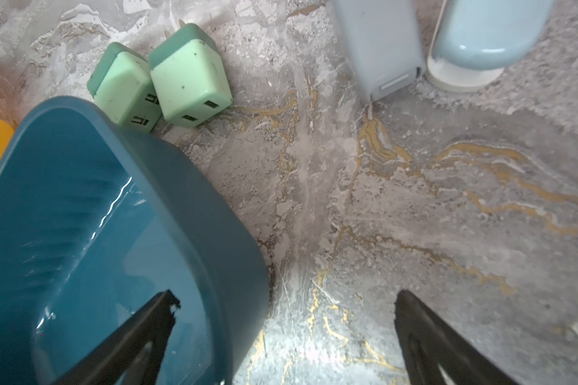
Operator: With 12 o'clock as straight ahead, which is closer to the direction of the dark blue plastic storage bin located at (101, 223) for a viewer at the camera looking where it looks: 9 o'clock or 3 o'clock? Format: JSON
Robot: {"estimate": "9 o'clock"}
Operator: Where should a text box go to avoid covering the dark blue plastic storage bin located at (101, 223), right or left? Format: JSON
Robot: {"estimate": "right"}
